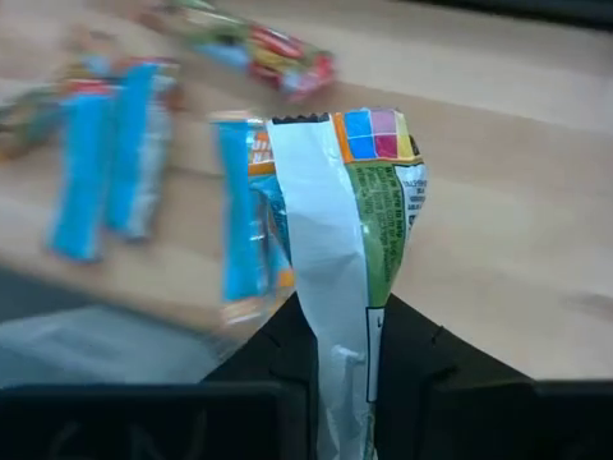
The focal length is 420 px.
Question: Check if the surface at (92,49) is closer to camera than the surface at (411,390). (Y/N)
Answer: N

Question: Distance of the granola bar at (350,205) relative to the surface at (581,86)?
Answer: 8.7 inches

Question: the camera and the granola bar at (350,205) less than 1 inch apart? (Y/N)
Answer: N

Question: Find which of the surface at (144,303) and the surface at (264,150) lies farther from the camera.
Answer: The surface at (144,303)

